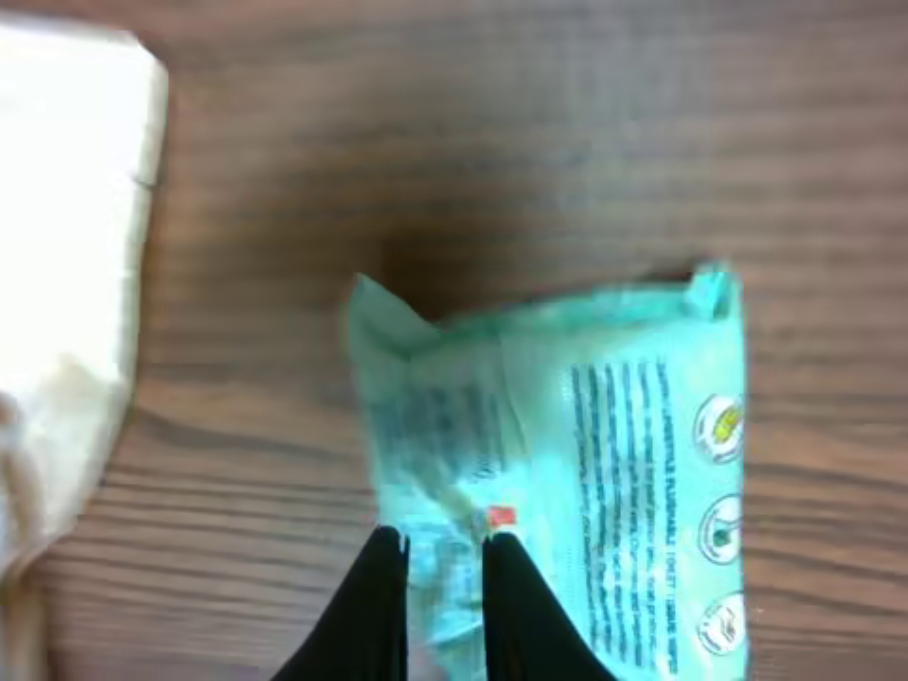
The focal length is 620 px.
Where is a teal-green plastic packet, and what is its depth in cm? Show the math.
Position in the image: (553, 407)
Edges: (377, 486), (740, 471)
Size in pixels = sqrt((740 - 377)**2 + (486 - 471)**2) = 363 px
Physical size ~ 7.0 cm
Distance from the camera = focal length * physical size / size in pixels = 620 * 7.0 / 363 = 12.0 cm
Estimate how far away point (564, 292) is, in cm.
13.5
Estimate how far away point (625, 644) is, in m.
0.125
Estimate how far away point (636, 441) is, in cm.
11.2
